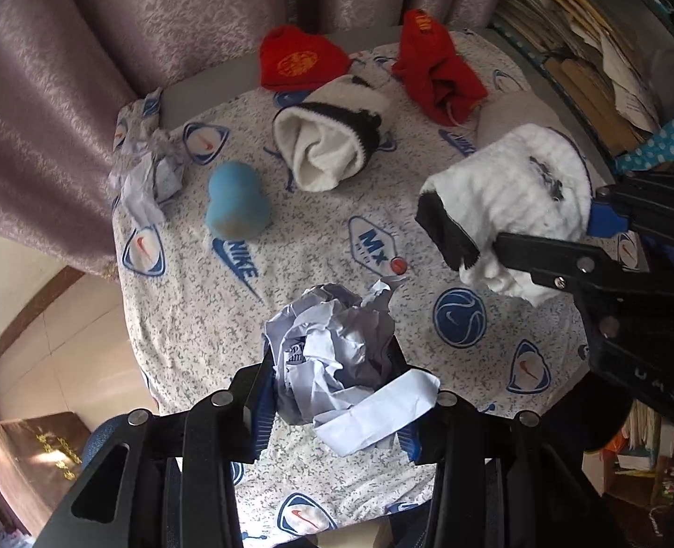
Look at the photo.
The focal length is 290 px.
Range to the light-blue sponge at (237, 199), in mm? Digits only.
159

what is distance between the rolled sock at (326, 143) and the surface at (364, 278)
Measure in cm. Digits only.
8.7

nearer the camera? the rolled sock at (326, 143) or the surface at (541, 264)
surface at (541, 264)

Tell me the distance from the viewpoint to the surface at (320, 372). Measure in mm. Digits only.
80

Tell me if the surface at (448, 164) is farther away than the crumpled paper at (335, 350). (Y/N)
Y.

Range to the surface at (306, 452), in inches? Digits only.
6.3

